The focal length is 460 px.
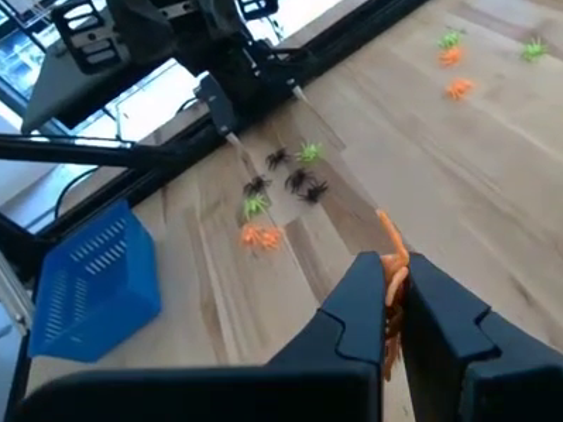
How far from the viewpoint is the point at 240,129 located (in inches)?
24.81

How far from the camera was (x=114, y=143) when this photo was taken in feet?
2.084

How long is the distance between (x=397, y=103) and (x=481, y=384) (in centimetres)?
46.9

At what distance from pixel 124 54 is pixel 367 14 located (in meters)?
0.365

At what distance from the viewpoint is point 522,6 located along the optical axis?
18.66 inches

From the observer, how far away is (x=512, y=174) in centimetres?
34.4

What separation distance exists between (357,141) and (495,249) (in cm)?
21.1

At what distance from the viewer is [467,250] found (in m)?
0.327

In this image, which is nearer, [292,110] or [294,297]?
[294,297]

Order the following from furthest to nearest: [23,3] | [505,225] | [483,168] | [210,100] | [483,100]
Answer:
[23,3] → [210,100] → [483,100] → [483,168] → [505,225]

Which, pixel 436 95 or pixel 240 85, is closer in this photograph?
pixel 436 95

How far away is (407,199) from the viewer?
39.2cm

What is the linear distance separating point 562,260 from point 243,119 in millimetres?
447

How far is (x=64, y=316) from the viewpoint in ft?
1.668

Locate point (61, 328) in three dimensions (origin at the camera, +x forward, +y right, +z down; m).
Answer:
(0.492, -0.214, 0.115)

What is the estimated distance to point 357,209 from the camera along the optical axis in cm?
41.9

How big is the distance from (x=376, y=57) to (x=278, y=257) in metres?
0.306

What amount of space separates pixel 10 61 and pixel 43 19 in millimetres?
449

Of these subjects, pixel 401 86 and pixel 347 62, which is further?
pixel 347 62

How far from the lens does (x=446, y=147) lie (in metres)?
0.404

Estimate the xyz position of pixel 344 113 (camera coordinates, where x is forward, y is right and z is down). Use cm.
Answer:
(53.0, 7.5, -11.5)

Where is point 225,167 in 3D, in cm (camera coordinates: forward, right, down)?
(59.9, -6.9, -5.6)

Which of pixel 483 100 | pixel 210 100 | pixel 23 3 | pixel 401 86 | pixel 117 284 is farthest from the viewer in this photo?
pixel 23 3
